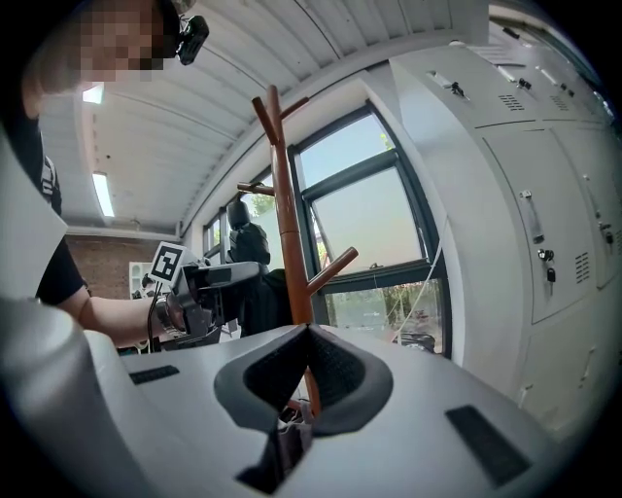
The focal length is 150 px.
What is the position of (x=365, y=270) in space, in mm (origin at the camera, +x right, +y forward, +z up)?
(390, 1003, -145)

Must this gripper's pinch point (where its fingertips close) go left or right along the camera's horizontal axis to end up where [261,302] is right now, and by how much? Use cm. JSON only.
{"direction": "left", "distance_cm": 7.1}

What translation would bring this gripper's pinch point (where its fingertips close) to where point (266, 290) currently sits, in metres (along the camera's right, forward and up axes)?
(-0.063, 0.117, -0.010)

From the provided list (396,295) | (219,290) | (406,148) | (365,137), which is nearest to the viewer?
(219,290)

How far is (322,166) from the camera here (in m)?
1.311

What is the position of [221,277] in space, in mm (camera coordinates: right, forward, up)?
(-130, 191, -39)

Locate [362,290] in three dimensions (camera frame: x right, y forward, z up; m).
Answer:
(0.371, 1.000, -0.285)

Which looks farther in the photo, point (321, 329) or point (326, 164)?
point (326, 164)

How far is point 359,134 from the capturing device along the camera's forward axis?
3.659 ft

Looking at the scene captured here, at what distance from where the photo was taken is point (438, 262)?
0.703 meters

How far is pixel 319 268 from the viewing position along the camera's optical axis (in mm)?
1173

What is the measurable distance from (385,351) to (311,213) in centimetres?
127.9

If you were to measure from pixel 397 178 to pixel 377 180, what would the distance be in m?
0.159

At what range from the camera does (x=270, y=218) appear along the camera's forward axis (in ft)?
5.309

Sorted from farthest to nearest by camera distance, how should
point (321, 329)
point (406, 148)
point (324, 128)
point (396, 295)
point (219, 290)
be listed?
point (324, 128), point (396, 295), point (406, 148), point (219, 290), point (321, 329)

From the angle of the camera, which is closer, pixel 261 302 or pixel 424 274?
pixel 261 302

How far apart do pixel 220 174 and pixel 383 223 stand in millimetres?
2053

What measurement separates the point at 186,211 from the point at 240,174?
187.6cm

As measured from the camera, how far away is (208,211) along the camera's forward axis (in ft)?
7.498

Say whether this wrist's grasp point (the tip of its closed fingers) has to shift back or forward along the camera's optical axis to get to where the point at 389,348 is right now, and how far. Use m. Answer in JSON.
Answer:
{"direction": "back", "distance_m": 0.041}

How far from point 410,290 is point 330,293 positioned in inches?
23.12

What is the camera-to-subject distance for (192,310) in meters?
0.182

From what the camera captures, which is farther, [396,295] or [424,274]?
[396,295]

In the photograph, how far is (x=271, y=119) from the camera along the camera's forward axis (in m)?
0.264

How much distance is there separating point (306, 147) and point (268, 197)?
0.724 metres

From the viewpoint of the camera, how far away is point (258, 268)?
0.687ft

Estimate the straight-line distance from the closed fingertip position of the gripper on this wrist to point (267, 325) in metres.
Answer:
0.142
